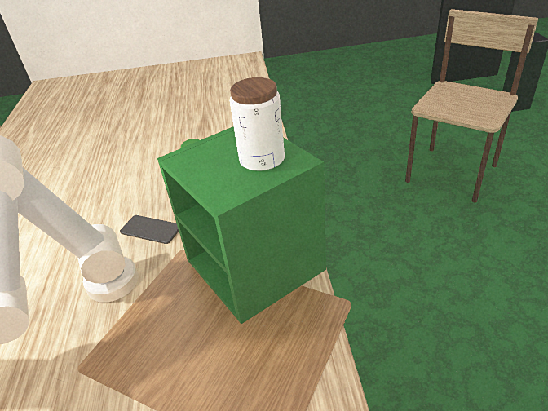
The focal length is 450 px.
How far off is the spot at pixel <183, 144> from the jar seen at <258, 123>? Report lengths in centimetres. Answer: 56.1
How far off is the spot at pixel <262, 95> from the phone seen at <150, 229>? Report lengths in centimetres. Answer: 58.1
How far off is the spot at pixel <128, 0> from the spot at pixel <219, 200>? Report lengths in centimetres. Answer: 151.1
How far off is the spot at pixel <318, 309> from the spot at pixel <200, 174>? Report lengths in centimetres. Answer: 37.1
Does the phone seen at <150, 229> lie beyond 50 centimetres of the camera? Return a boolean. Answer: True
